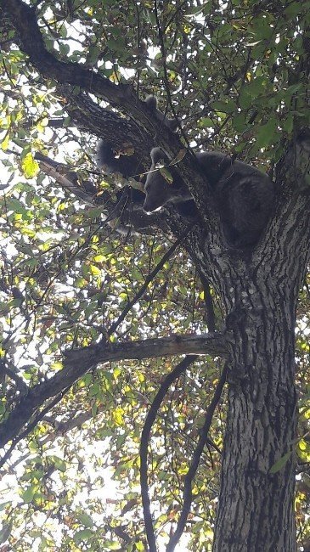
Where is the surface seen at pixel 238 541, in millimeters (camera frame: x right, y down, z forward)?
(402, 1282, 2590)

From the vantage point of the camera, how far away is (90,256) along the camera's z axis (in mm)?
5039

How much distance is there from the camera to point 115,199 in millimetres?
4355

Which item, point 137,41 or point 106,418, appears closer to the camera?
point 137,41

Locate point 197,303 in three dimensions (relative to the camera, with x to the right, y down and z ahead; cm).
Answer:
(43, 28, 538)

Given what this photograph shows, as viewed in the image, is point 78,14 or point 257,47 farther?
point 78,14

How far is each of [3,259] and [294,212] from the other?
2.36m

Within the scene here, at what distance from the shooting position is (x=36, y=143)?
370 centimetres

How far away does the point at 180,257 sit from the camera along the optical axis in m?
5.64

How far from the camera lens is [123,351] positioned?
129 inches

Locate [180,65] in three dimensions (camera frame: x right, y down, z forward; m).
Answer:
(0.21, -1.71, 4.36)

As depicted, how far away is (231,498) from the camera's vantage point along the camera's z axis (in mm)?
2711

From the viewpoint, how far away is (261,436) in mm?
2803

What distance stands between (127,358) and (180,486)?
1.81 meters

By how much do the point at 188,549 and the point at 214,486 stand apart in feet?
3.44

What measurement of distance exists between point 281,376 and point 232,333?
0.39 metres

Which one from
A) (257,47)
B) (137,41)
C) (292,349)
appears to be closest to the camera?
(257,47)

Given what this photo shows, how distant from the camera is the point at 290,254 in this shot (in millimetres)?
3357

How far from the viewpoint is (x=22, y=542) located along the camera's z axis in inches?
192

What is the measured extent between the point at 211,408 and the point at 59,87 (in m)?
2.61

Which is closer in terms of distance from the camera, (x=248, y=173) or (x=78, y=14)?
(x=78, y=14)

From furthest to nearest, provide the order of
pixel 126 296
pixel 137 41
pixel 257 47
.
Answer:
pixel 126 296 > pixel 137 41 > pixel 257 47

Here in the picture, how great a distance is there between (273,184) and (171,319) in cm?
228
